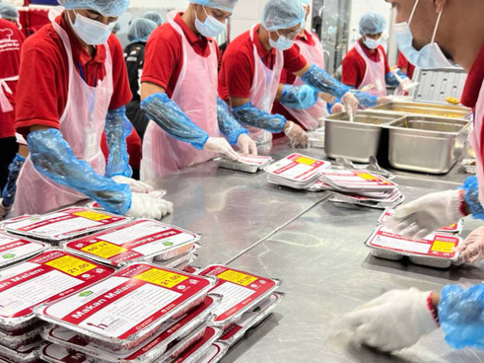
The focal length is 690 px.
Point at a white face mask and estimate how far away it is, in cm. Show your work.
Pixel: (425, 52)
Endpoints: (403, 22), (436, 68)
Size in the image = sqrt((436 - 403)**2 + (68 - 22)**2) = 57 px
Actual size ~ 11.4 cm
Distance from the camera = focal length * actual size / size in the image = 690 * 11.4 / 57 = 138.0 cm
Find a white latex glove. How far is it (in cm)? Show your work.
Pixel: (386, 322)
Endpoints: (328, 337), (430, 311)
Size in the image = sqrt((430 - 328)**2 + (337 - 311)**2) = 105 px
Actual size ~ 19.5 cm
Distance from the camera = focal length * actual size / size in the image = 690 * 19.5 / 105 = 128.1 cm
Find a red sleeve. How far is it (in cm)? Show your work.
Pixel: (39, 87)
Endpoints: (27, 133), (40, 35)
Size in the image = sqrt((40 - 27)**2 + (133 - 35)**2) = 99 px
Actual size ~ 26.8 cm
Distance from the camera = focal length * actual size / size in the image = 690 * 26.8 / 99 = 186.8 cm
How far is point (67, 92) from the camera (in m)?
1.971
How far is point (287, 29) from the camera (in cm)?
276.4
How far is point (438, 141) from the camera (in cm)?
226.8
